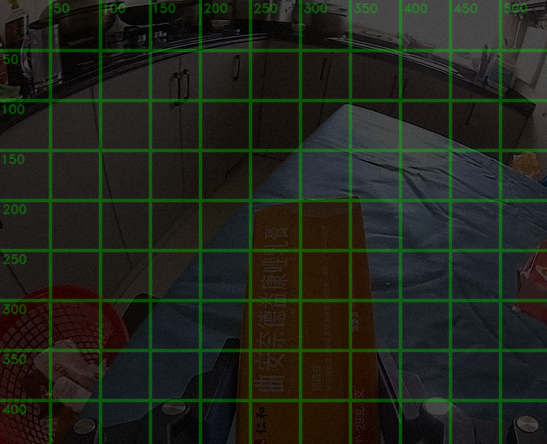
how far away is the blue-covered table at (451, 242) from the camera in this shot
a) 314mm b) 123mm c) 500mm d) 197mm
a)
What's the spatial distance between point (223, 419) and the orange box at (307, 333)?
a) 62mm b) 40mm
b)
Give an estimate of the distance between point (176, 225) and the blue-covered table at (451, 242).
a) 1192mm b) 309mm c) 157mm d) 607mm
a)
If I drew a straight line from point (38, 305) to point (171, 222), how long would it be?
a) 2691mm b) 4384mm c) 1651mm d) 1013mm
d)
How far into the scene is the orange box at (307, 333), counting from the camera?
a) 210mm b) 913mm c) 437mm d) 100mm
d)
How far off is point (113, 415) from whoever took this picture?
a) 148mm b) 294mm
a)
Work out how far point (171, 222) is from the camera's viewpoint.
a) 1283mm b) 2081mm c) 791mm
a)
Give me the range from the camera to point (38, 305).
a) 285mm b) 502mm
a)
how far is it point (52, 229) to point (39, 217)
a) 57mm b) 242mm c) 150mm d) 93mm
a)
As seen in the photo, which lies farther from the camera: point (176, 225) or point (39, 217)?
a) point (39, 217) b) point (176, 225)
b)
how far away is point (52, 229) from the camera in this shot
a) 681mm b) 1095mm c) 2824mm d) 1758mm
a)
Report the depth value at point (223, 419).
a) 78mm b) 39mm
a)
